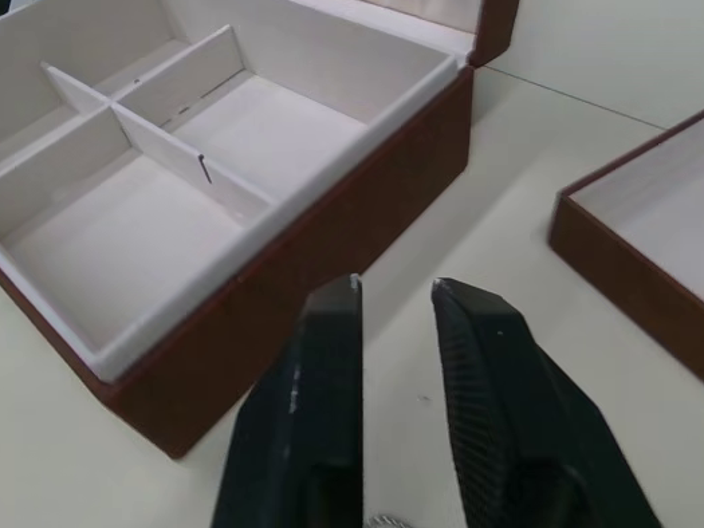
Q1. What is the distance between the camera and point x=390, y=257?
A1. I'd say 8.4 inches.

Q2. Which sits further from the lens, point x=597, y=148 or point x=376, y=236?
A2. Point x=597, y=148 is the more distant one.

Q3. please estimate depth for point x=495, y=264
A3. 8.1 inches or so.

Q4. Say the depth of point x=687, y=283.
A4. Depth: 7.2 inches.

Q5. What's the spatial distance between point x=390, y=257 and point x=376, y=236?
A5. Just about 0.6 inches.

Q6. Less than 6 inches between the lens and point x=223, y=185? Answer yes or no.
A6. No.

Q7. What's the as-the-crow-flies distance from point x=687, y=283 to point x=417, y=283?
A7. 3.8 inches or so.

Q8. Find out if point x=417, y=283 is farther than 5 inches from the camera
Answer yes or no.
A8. Yes.

